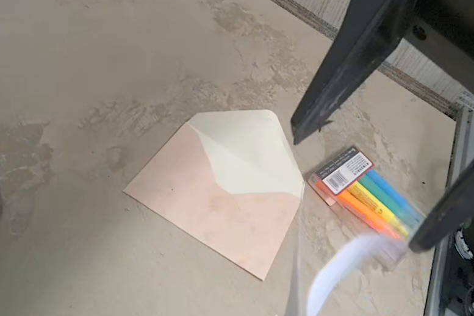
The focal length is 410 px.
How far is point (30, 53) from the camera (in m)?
0.47
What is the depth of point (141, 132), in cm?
45.7
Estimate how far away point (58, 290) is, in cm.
32.9
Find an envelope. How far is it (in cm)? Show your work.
Pixel: (218, 182)
Opposite edges: (173, 135), (294, 215)
Size in pixels = √((294 - 173)² + (215 - 135)²) = 145 px
Physical size ≈ 16.1 cm
Depth = focal length × physical size / size in pixels = 410 × 16.1 / 145 = 45.5 cm
